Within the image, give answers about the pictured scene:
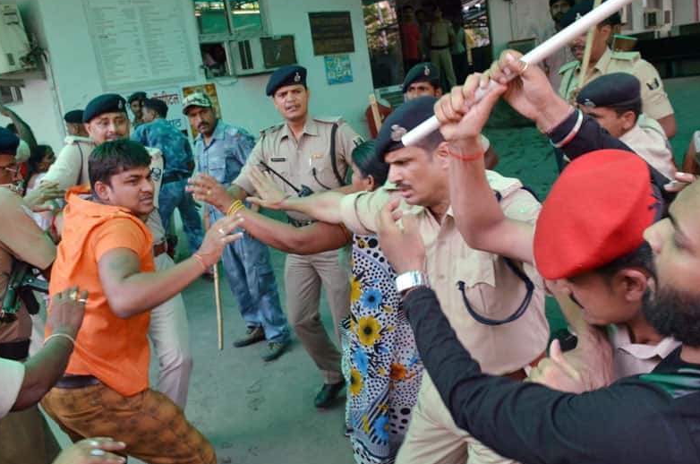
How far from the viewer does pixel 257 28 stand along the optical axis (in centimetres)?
759

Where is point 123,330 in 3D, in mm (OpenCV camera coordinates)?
(-837, 361, 2108)

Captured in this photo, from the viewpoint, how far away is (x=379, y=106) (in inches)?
321

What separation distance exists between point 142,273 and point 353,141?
183 cm

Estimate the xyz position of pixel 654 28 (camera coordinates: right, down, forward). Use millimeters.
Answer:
(10341, -6908, 18401)

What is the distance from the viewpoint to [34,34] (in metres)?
5.90

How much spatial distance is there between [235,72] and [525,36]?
8279 mm

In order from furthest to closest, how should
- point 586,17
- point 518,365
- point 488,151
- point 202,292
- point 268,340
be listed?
1. point 202,292
2. point 268,340
3. point 488,151
4. point 518,365
5. point 586,17

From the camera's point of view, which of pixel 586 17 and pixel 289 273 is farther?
pixel 289 273

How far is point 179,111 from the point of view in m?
6.76

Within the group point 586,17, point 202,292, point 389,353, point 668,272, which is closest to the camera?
point 668,272

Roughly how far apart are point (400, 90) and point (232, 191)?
7126 mm

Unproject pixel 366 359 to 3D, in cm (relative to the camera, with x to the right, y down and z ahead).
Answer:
(6, 49, 217)

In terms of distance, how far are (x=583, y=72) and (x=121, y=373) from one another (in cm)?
200

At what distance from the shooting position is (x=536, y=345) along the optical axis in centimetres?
176

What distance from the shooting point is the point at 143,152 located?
2.45m

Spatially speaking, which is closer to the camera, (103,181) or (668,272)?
(668,272)

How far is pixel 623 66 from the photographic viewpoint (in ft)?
11.6

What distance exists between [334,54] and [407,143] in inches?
295

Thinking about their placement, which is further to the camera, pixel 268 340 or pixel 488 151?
pixel 268 340

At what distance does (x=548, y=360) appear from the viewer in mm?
1152

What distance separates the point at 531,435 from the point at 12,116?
6260 millimetres

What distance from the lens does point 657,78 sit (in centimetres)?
349
